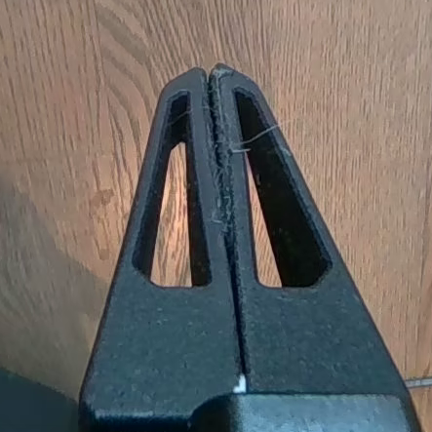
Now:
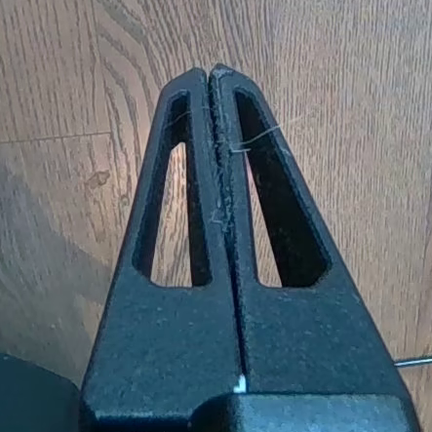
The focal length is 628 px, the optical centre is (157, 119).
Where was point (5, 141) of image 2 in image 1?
[12, 160]
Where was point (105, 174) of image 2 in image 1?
[109, 192]
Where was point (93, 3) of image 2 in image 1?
[98, 27]
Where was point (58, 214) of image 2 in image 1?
[62, 231]
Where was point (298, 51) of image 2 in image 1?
[294, 72]
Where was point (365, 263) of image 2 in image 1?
[363, 282]
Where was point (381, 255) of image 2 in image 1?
[379, 274]
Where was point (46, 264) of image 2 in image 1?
[50, 282]
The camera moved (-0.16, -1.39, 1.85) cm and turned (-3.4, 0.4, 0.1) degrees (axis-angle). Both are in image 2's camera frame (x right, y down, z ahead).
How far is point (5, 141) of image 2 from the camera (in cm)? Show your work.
Match in image 1: (12, 160)
Lens distortion: small
Corrected for the turn = (12, 160) rotated by (3.4, -0.4, -0.1) degrees = (8, 123)
Parallax in y = 123 - 141 = -18 px
Pixels from centre = 123 - 119 = 4 px
Depth = (focal length · move down - pixels from centre · move ahead) / parallax = (628 · (-1.39) - 4 · 1.85) / (-18) = (-872.92 - 7.4) / (-18) = -880.32 / (-18) = 48.9 cm
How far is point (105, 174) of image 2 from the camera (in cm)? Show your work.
Match in image 1: (109, 192)
Lens distortion: small
Corrected for the turn = (109, 192) rotated by (3.4, -0.4, -0.1) degrees = (105, 155)
Parallax in y = 155 - 174 = -19 px
Pixels from centre = 155 - 119 = 36 px
Depth = (focal length · move down - pixels from centre · move ahead) / parallax = (628 · (-1.39) - 36 · 1.85) / (-19) = (-872.92 - 66.6) / (-19) = -939.52 / (-19) = 49.4 cm
